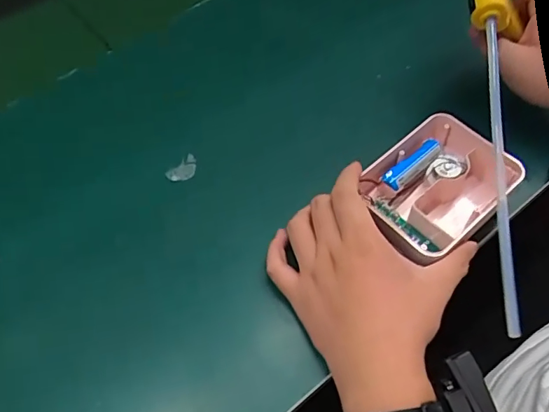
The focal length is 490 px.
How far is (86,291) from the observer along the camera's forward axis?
1.683 feet

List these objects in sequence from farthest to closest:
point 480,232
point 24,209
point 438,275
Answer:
point 24,209
point 480,232
point 438,275

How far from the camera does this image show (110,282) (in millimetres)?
522

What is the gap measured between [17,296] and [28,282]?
0.017 meters

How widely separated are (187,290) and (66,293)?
12.8 cm

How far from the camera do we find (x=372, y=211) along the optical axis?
1.325 feet

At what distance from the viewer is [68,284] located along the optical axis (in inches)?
19.83

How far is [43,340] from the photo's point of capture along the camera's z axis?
50.3cm

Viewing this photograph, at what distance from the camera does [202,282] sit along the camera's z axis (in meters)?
0.562

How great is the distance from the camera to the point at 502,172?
40.4 centimetres

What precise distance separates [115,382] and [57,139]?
272mm

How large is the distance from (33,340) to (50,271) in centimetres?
7.4

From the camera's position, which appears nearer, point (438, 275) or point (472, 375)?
point (472, 375)

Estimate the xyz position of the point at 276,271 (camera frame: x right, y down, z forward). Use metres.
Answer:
(0.002, 0.054, 0.405)

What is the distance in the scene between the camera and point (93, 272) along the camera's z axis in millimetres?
510

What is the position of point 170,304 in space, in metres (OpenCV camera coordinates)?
(-0.118, 0.112, 0.557)

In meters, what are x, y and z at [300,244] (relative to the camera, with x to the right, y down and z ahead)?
(0.021, 0.032, 0.401)

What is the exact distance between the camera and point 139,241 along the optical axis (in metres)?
0.518

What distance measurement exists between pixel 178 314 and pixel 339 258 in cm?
26.6

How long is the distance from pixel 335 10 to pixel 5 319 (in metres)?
0.494

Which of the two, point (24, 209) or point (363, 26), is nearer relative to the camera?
point (24, 209)

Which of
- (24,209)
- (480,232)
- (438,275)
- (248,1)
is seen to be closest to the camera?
(438,275)

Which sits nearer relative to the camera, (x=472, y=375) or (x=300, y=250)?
(x=472, y=375)
